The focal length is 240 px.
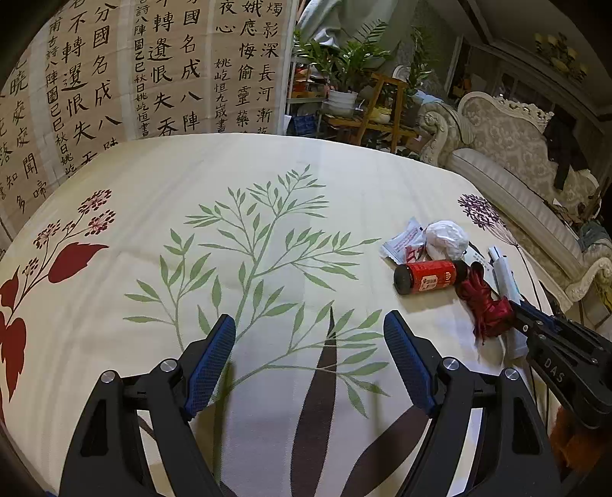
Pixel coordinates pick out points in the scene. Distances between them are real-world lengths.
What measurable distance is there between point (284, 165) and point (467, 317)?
0.269 metres

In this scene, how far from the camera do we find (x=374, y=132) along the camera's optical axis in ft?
3.732

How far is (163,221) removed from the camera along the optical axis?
19.0 centimetres

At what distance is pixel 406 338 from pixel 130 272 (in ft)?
0.635

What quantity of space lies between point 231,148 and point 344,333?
30.6 centimetres

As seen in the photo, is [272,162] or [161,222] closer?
[161,222]

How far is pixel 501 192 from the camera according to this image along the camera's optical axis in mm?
1047

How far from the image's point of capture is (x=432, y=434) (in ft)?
0.142

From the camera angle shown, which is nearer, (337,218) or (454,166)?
(337,218)

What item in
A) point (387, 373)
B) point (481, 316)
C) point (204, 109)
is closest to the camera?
point (387, 373)

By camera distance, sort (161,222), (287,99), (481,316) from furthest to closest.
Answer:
(287,99) > (161,222) > (481,316)

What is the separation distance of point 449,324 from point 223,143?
377 millimetres

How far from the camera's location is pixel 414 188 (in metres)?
0.297

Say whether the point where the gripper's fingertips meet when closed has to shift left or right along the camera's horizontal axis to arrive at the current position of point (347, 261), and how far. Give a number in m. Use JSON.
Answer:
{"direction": "right", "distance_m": 0.031}

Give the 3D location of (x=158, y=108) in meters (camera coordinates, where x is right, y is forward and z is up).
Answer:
(-0.501, 0.543, 0.496)

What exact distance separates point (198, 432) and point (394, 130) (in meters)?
1.346

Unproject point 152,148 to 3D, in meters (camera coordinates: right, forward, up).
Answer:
(-0.271, 0.308, 0.187)

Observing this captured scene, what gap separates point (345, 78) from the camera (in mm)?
939

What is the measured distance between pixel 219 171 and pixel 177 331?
20.5 cm

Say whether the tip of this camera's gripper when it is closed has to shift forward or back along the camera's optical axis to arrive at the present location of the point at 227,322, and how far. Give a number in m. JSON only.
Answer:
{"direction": "back", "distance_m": 0.022}

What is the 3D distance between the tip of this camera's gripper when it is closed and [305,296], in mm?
29

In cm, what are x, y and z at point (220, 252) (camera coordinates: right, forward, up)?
(-6.9, 17.4, 0.3)

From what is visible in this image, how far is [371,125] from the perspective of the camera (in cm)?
103.9

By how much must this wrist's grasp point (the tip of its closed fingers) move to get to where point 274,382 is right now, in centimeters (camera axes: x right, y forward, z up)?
(-1.9, -1.4, -3.5)

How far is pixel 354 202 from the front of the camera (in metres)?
0.245

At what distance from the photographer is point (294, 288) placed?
162 millimetres

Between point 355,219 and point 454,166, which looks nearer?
point 355,219
